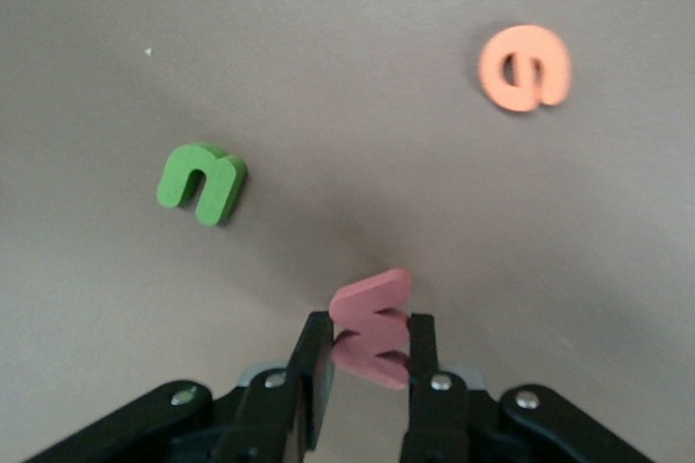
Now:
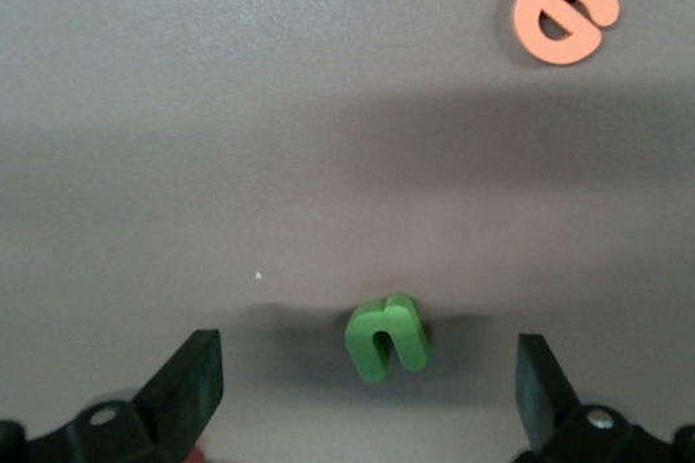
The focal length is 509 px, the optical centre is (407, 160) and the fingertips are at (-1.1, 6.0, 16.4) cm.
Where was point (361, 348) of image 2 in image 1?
[176, 171]
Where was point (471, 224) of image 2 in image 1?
[336, 156]
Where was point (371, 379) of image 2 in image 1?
[163, 202]
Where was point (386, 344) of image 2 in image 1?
[197, 184]
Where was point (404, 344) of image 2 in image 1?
[211, 194]
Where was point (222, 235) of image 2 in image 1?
out of view
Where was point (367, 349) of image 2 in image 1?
[180, 176]
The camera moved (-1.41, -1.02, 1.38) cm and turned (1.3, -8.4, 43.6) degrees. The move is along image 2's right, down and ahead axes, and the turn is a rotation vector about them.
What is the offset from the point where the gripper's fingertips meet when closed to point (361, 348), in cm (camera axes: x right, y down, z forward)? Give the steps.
Match in image 1: (176, 171)
Lens distortion: small
Corrected for the turn = (176, 171) rotated by (-1.3, 8.4, -43.6) degrees = (325, 304)
Parallax in y = 304 - 348 = -44 px
Pixels from centre = 304 - 160 = 144 px
Depth = (focal length * move down - pixels from centre * move ahead) / parallax = (509 * (-1.02) - 144 * 1.38) / (-44) = (-519.18 - 198.72) / (-44) = -717.9 / (-44) = 16.3 cm
Right of the camera = (x - centre x) * depth / focal length = (361 - 407) * 16.3 / 509 = -1.5 cm
Down from the camera = (y - centre y) * depth / focal length = (348 - 160) * 16.3 / 509 = 6.0 cm
Offset = (right, down, depth) - fingertips = (-1.5, 6.0, 16.3) - (-1.1, 6.0, 16.4) = (-0.4, 0.0, -0.1) cm
If I closed now, would that point be between the fingertips? yes
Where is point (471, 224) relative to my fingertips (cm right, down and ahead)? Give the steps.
Match in image 1: (336, 156)
Lens distortion: small
Corrected for the turn = (336, 156) rotated by (-1.3, 8.4, -43.6) degrees = (425, 189)
Parallax in x = 425 - 471 = -46 px
Pixels from centre = 425 - 407 = 18 px
Depth = (focal length * move right - pixels from centre * move ahead) / parallax = (509 * (-1.41) - 18 * 1.38) / (-46) = (-717.69 - 24.84) / (-46) = -742.53 / (-46) = 16.1 cm
Right of the camera = (x - centre x) * depth / focal length = (471 - 407) * 16.1 / 509 = 2.0 cm
Down from the camera = (y - centre y) * depth / focal length = (224 - 160) * 16.1 / 509 = 2.0 cm
Offset = (right, down, depth) - fingertips = (2.0, 2.0, 16.1) - (-1.1, 6.0, 16.4) = (3.1, -4.0, -0.3) cm
If I closed now, would that point be between the fingertips? no
